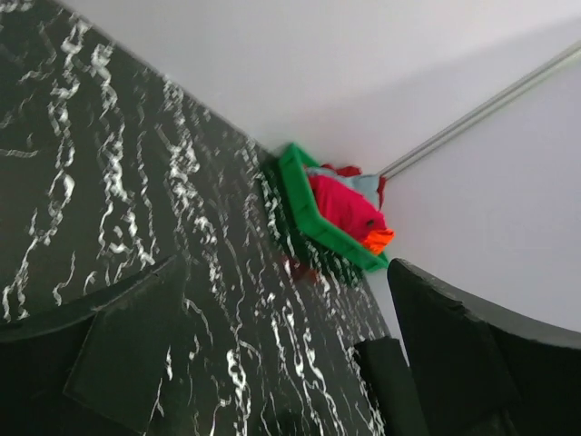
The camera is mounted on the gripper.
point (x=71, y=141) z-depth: 38.4 cm
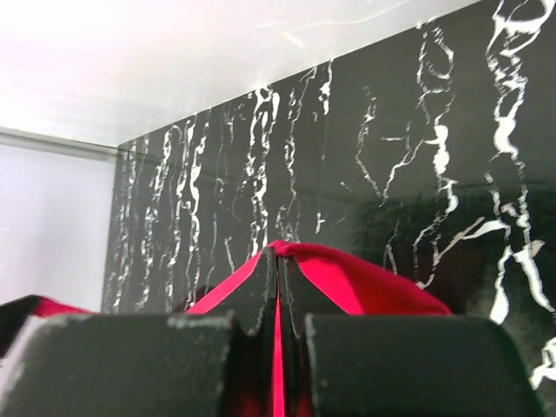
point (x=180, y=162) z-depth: 47.2 cm
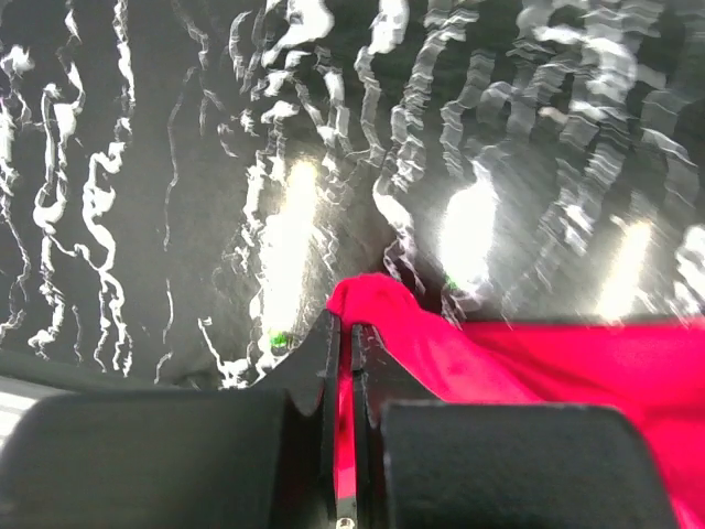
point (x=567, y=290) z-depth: 31.0 cm
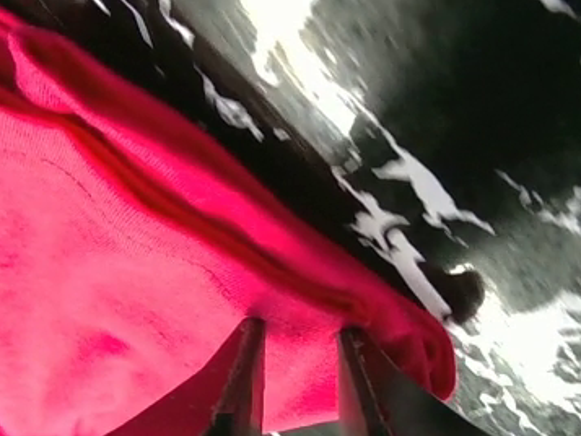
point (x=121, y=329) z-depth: 17.4 cm
